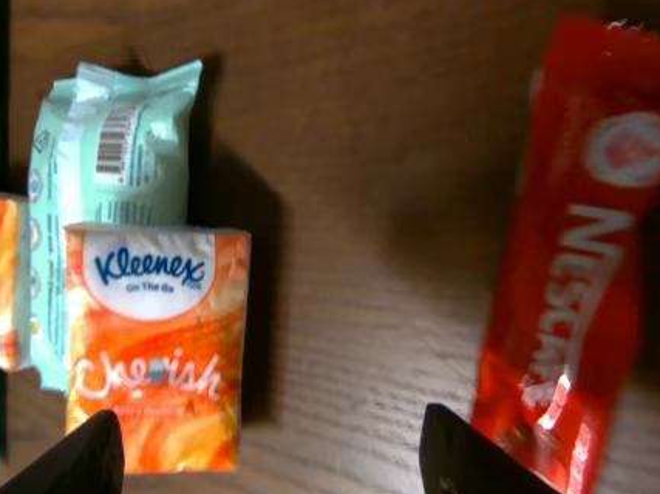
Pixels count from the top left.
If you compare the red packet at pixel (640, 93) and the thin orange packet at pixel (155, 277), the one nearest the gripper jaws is the thin orange packet.
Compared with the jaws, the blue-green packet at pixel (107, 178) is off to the left.
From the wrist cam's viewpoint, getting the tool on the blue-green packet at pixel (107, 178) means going up.
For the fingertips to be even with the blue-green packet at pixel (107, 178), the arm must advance 4 in.
